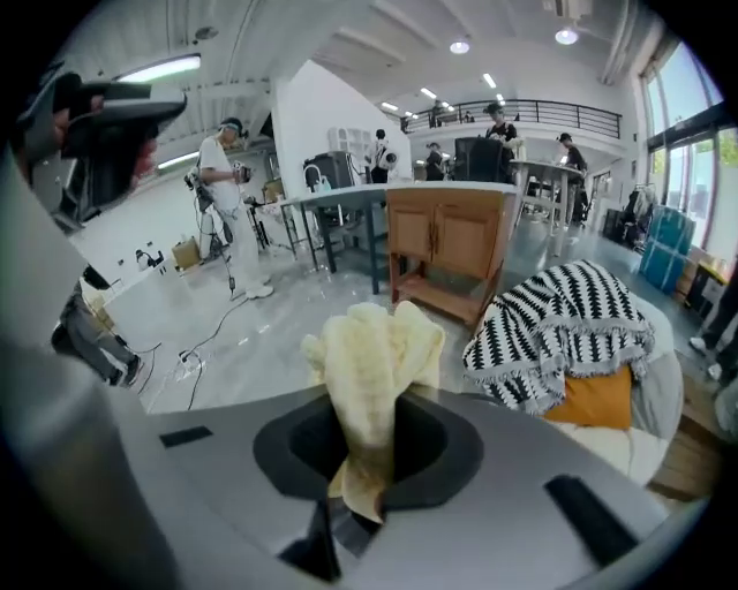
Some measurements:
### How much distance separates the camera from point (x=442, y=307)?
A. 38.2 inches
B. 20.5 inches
A

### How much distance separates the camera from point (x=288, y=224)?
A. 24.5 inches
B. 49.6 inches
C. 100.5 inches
C

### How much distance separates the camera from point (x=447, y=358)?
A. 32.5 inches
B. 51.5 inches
A

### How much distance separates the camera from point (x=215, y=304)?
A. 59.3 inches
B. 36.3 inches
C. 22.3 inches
A

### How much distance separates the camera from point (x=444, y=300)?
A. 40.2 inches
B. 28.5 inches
A

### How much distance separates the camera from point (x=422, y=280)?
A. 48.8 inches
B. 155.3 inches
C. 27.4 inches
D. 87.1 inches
A

